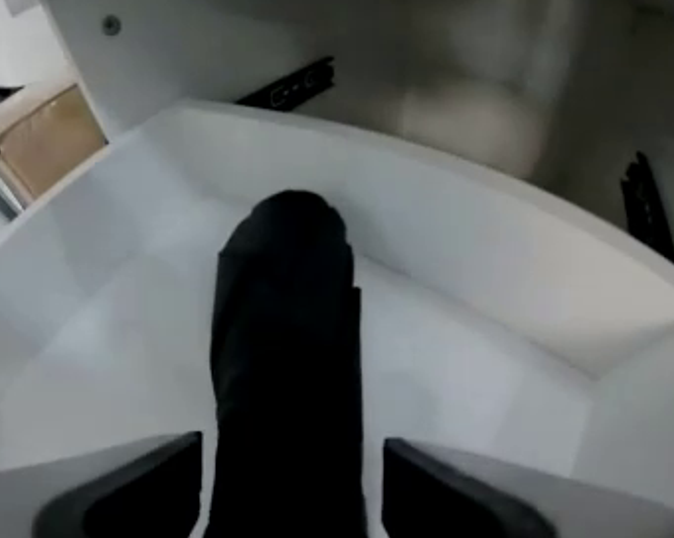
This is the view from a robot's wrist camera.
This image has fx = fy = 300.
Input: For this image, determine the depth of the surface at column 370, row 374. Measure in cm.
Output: Roughly 14.9 centimeters.
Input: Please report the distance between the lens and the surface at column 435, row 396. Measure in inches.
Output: Estimated at 5.6 inches.
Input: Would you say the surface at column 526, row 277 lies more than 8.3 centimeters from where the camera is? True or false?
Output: true
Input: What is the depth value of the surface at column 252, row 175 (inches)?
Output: About 7.5 inches from the camera.
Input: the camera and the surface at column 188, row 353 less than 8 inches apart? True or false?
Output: true
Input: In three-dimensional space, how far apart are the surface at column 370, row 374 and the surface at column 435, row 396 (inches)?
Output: About 1.4 inches, straight-line.
